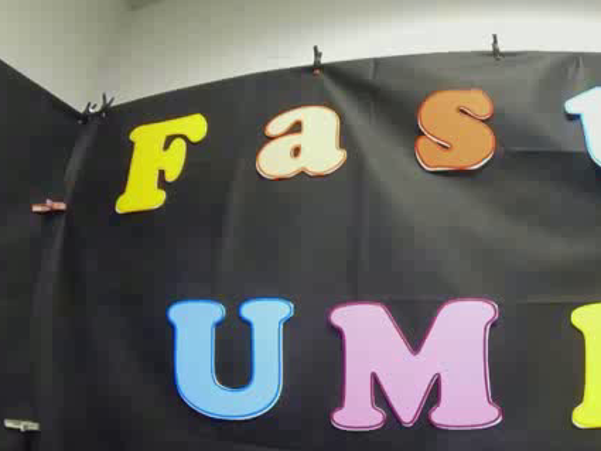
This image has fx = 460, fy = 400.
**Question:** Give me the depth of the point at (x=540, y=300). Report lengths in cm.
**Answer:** Roughly 82.1cm.

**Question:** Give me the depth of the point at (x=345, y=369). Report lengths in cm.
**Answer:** Roughly 91.2cm.

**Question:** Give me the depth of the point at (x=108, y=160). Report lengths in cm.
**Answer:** Roughly 141.1cm.

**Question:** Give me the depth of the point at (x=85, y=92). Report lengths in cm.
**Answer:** Roughly 241.5cm.

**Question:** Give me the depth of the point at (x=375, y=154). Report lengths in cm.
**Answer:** Roughly 110.5cm.

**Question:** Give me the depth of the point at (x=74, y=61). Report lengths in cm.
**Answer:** Roughly 232.4cm.

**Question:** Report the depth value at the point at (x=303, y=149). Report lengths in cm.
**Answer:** Roughly 118.1cm.

